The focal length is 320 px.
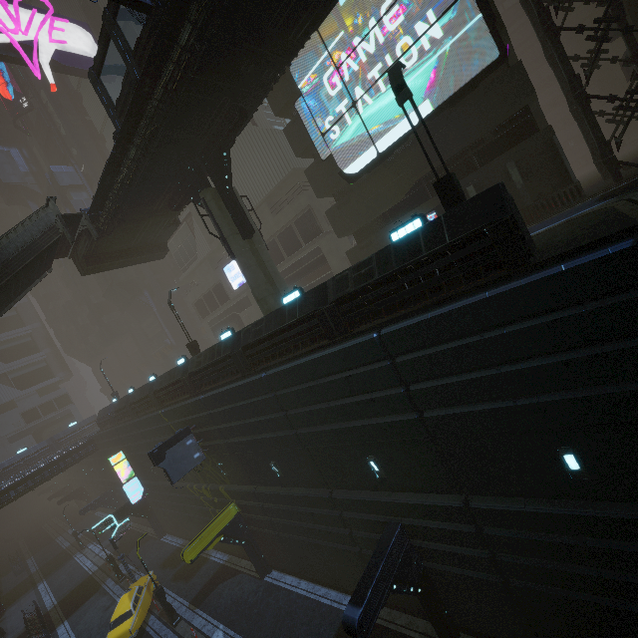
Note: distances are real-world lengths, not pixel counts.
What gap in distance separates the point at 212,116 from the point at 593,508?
755 inches

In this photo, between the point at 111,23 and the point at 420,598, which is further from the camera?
the point at 111,23

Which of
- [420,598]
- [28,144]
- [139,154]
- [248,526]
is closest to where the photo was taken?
[420,598]

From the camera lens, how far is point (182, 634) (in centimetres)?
1866

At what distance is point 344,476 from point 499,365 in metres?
8.10

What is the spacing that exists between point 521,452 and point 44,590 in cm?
4936

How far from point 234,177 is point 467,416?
30048 millimetres

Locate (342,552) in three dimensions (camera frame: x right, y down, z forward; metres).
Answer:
(1.08, 10.81, 14.75)

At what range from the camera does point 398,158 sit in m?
17.6

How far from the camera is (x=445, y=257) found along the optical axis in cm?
827

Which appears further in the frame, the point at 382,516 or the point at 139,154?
the point at 139,154

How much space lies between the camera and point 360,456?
12.1 m

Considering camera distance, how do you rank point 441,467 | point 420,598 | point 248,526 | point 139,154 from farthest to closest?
point 248,526, point 139,154, point 420,598, point 441,467

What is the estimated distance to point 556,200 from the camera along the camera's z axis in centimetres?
1438

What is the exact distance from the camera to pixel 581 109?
13.5 m

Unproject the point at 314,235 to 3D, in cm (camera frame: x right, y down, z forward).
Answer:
(-39, -732, 2806)

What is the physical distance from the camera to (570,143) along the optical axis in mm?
44969

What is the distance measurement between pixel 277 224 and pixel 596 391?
2691cm

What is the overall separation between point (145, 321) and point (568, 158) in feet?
225

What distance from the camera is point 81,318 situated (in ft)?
206

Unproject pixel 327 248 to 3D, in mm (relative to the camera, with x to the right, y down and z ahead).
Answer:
(730, -6059, 27500)

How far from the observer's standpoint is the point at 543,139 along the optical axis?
13961 millimetres
